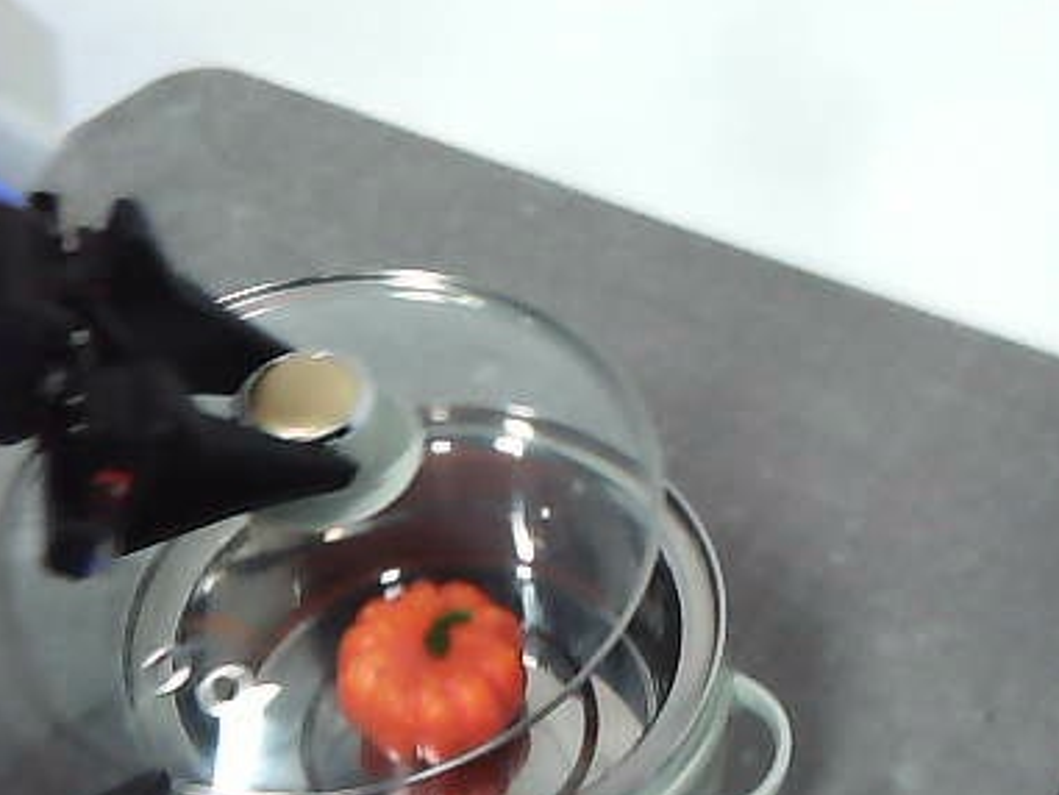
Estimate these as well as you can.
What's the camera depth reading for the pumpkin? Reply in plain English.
From where the picture was taken, the pumpkin is about 51.7 centimeters away.
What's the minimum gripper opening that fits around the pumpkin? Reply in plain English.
The pumpkin measures 7.9 centimeters across.
